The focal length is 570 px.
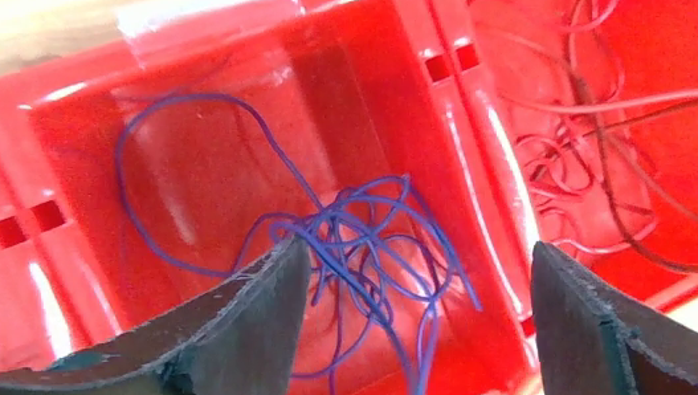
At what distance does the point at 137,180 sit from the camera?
0.228 metres

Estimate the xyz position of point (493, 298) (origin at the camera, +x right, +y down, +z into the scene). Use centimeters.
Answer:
(4.9, 3.4, 18.9)

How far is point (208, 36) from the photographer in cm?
15.5

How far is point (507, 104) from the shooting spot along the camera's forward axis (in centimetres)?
25.5

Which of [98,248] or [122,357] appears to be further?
[98,248]

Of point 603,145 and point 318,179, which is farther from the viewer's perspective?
point 603,145

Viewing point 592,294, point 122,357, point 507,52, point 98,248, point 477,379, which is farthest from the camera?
point 507,52

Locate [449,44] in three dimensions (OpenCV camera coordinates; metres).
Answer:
(0.030, -0.046, 0.168)

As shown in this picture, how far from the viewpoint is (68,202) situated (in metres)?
0.154

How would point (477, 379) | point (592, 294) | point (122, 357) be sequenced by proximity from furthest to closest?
point (477, 379) → point (592, 294) → point (122, 357)

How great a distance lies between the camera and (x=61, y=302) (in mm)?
155

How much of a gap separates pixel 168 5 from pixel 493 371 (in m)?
0.171

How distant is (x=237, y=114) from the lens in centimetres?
23.3

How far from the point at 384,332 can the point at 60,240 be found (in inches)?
5.54

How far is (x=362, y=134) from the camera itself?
24.3cm

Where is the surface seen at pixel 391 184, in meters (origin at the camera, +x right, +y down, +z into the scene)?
(0.019, -0.005, 0.241)

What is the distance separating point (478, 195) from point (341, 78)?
0.091 meters

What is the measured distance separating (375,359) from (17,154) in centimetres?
16.0

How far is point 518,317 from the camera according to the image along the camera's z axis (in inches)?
7.15

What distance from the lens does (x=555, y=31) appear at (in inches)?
10.09

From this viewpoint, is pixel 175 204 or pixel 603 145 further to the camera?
pixel 603 145

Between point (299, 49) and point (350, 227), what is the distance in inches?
2.88

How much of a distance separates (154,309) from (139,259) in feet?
0.069
